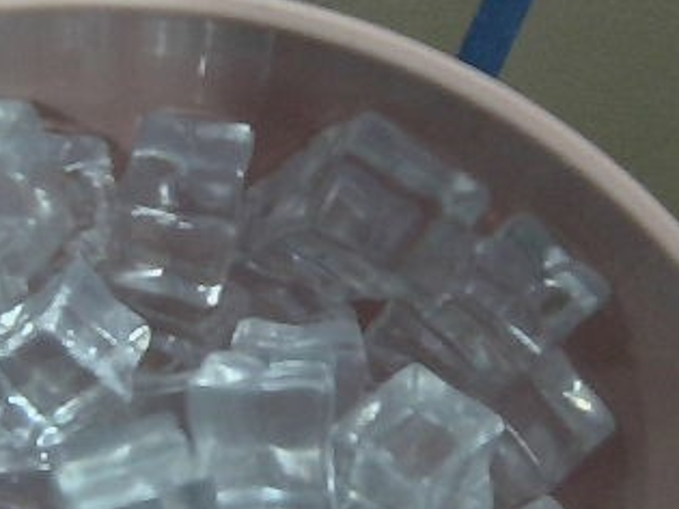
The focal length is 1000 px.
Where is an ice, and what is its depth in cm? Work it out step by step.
Location: (257, 417)
Edges: (192, 438), (328, 438)
Span in pixels = 328 − 192 = 136 px
Actual span ≈ 2.2 cm
Depth = focal length × actual span ÷ span in pixels = 1000 × 2.2 ÷ 136 = 16.2 cm
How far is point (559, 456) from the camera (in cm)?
17.2
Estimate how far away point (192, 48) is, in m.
0.130
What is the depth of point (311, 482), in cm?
16.1
